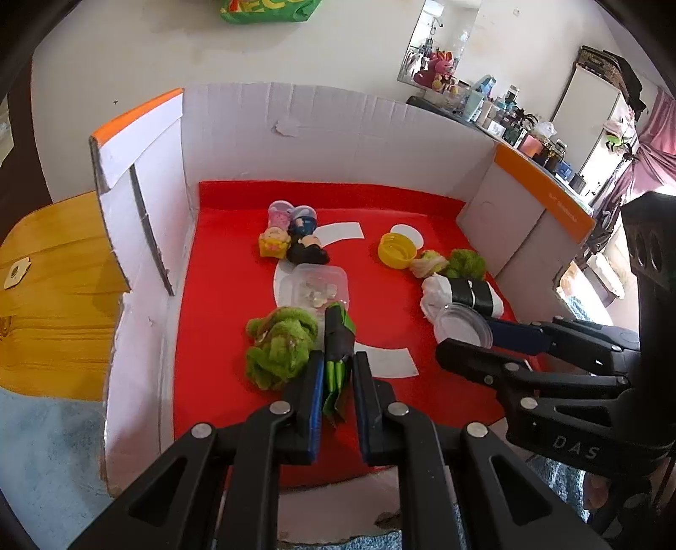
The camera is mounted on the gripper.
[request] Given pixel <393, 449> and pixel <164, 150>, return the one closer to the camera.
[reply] Pixel <393, 449>.
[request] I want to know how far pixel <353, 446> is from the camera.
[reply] 4 inches.
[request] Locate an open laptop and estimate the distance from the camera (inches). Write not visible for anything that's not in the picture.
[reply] not visible
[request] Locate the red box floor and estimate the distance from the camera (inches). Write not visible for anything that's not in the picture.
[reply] <219, 321>, 5 inches
